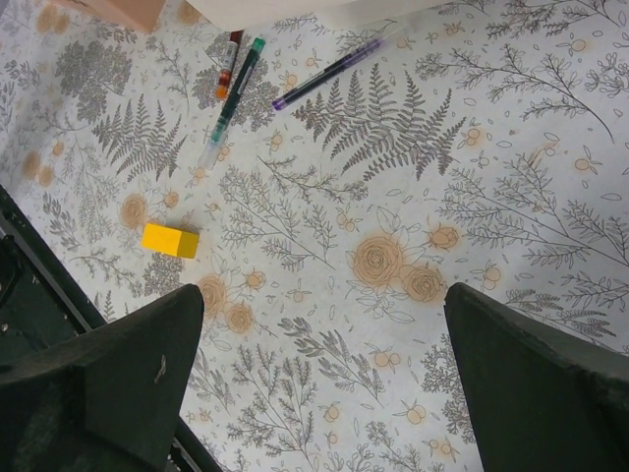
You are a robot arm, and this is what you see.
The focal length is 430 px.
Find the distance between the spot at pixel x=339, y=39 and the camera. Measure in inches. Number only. 15.5
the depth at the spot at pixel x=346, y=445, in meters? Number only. 0.333
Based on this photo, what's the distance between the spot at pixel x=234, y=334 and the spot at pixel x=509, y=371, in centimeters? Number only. 32.8
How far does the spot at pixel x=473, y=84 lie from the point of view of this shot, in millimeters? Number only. 333
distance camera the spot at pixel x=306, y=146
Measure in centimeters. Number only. 39.2
